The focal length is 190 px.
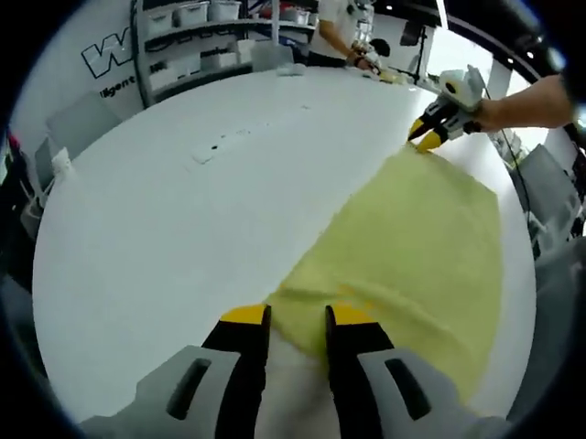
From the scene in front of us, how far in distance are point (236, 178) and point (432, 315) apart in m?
0.236

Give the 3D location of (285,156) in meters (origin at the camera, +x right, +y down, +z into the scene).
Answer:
(-0.015, -0.080, 0.240)

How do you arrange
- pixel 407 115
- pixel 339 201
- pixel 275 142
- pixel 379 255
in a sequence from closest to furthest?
pixel 379 255, pixel 339 201, pixel 275 142, pixel 407 115

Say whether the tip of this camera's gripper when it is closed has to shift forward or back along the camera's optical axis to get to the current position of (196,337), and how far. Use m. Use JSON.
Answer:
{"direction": "back", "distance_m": 0.019}

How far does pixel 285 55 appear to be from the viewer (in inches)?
58.99

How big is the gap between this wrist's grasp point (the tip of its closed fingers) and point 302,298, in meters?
0.009

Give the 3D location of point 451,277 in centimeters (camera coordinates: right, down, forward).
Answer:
(14.7, 5.6, 13.5)

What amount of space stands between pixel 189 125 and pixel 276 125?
187 mm

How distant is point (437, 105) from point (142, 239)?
48.8 centimetres

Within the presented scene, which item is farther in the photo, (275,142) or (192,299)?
(275,142)

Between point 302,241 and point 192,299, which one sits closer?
point 192,299

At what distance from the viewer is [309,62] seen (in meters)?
1.118

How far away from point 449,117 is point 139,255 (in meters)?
0.488

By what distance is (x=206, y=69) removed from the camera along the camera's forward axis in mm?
1467

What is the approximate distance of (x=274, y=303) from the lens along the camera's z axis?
0.126 meters

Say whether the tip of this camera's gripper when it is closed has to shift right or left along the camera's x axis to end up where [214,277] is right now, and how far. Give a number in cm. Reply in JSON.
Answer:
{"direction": "left", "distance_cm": 6.1}

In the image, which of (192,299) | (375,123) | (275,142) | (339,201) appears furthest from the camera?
(375,123)

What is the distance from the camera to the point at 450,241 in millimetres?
162

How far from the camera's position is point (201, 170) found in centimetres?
21.9

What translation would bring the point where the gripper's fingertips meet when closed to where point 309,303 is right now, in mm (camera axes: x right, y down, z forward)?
(11, 8, 2)

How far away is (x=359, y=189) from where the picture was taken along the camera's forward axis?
0.662ft

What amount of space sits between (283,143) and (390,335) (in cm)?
25.9

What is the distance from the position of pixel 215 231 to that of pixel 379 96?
2.235 feet

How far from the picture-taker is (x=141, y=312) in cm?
10.8

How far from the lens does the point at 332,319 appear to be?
8.9 centimetres

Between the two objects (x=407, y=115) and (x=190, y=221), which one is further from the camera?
(x=407, y=115)

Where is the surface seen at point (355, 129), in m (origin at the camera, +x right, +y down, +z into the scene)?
(0.106, -0.161, 0.310)
